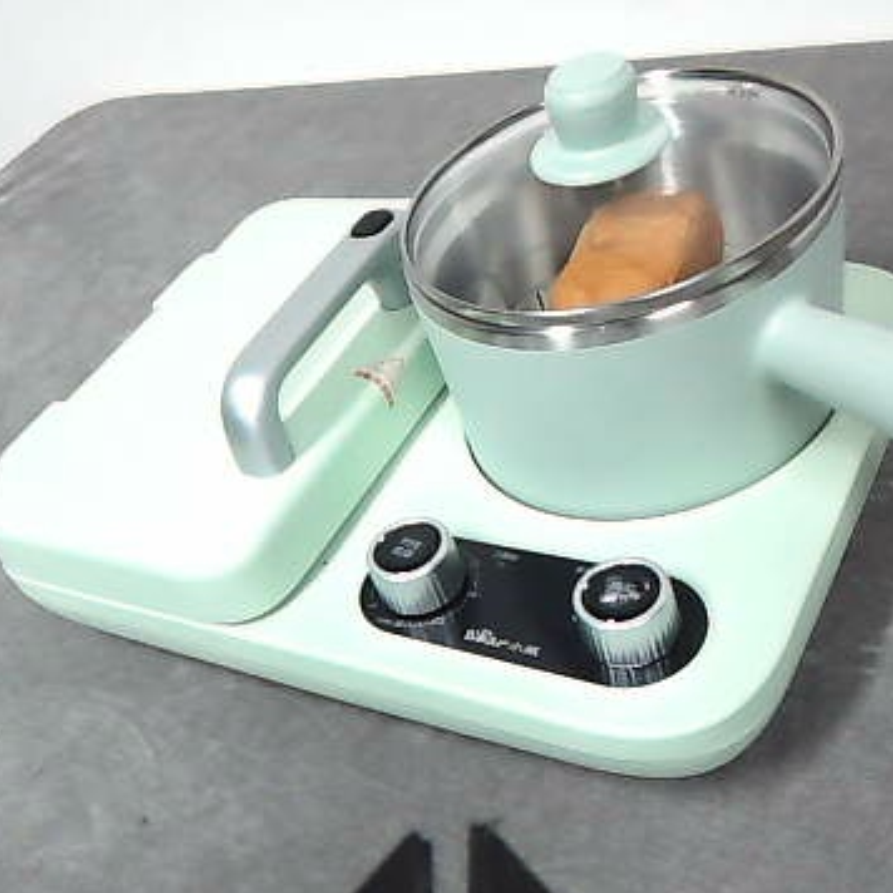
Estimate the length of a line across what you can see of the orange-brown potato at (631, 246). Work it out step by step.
True size ≈ 5.9 cm
Endpoints: (562, 268), (717, 219)
Apparent size = sqrt((717 - 562)^2 + (268 - 219)^2) = 163 px
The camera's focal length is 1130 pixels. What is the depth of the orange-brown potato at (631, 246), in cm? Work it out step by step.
Depth = focal length * true size / apparent size = 1130 * 5.9 / 163 = 40.9 cm
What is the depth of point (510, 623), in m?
0.401
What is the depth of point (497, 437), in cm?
41.8
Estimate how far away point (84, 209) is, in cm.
90.2
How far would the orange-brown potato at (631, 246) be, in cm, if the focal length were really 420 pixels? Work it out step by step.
Depth = focal length * true size / apparent size = 420 * 5.9 / 163 = 15.2 cm
